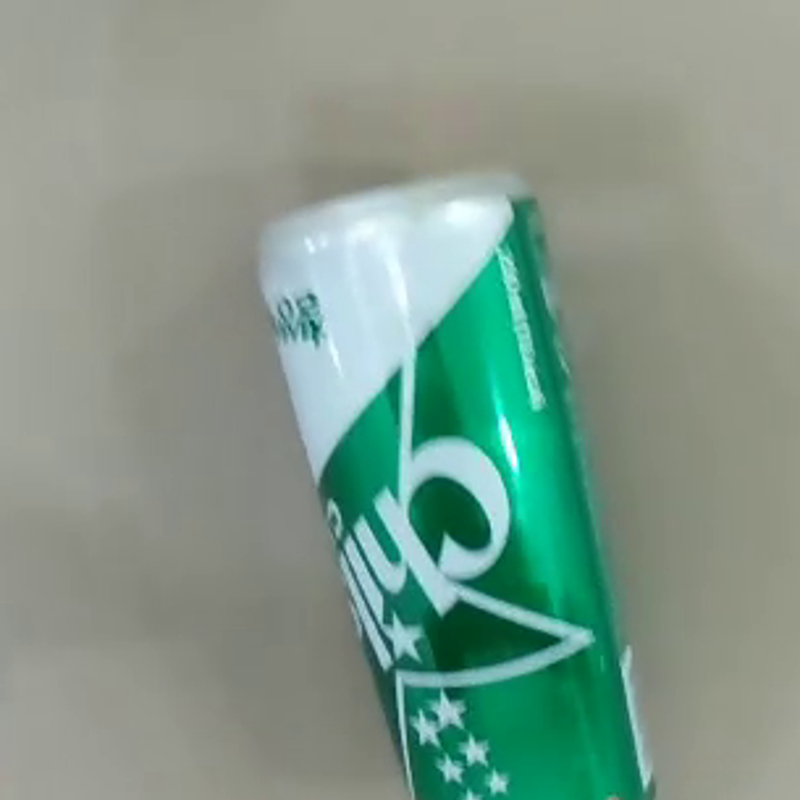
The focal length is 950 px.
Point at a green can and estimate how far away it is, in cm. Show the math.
Pixel: (460, 628)
Endpoints: (339, 564), (593, 512)
Apparent size = sqrt((593 - 339)^2 + (564 - 512)^2) = 259 px
Physical size ≈ 4.6 cm
Distance = focal length * physical size / apparent size = 950 * 4.6 / 259 = 16.9 cm
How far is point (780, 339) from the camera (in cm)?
20.3
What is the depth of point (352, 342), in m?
0.150
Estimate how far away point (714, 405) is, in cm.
20.5
